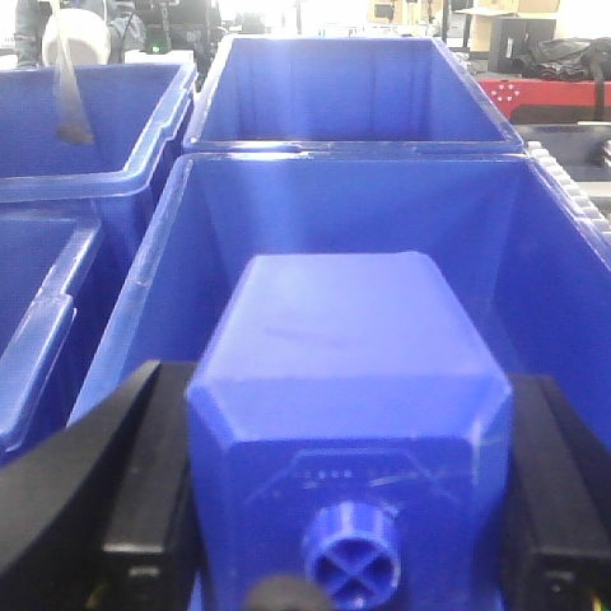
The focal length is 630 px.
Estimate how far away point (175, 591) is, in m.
0.078
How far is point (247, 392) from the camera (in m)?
0.079
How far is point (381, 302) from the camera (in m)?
0.103
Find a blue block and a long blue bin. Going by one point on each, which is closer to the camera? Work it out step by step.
Blue block: at (350, 393), depth: about 7.8 cm
Long blue bin: at (559, 308), depth: about 51.3 cm
Comparison: 7.8 < 51.3
Closer: blue block
